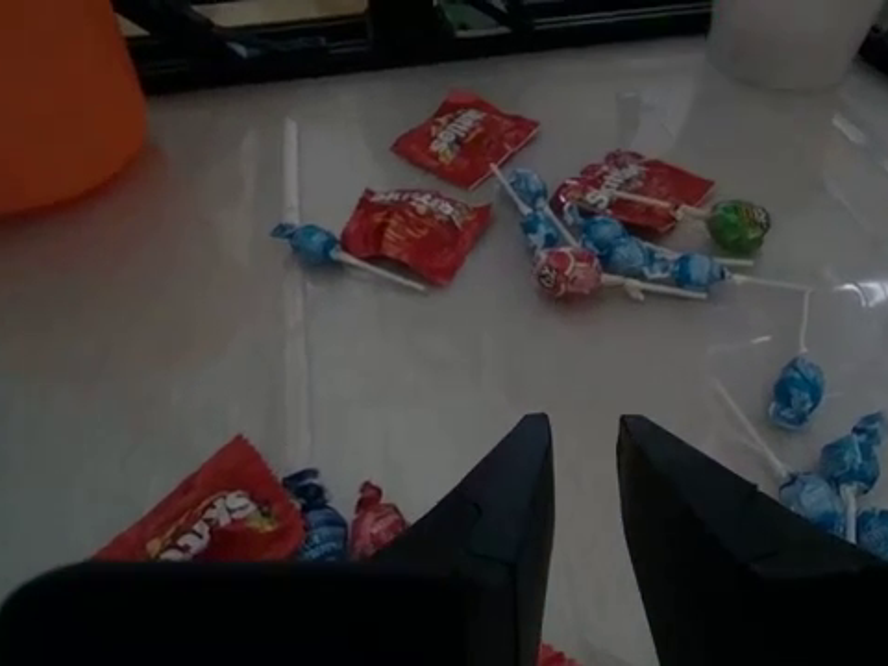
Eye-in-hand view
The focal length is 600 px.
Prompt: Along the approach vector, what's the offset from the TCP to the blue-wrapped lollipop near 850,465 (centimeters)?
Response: Approx. 10.1 centimeters.

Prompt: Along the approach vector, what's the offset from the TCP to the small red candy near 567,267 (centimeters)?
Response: Approx. 19.0 centimeters.

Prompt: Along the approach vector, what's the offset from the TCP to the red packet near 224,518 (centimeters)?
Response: Approx. 7.1 centimeters.

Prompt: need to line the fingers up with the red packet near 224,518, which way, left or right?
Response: Left.

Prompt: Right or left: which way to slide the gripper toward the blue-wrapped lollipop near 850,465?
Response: Right.

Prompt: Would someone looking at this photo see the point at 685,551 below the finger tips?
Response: Yes.

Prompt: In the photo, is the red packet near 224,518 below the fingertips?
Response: Yes.

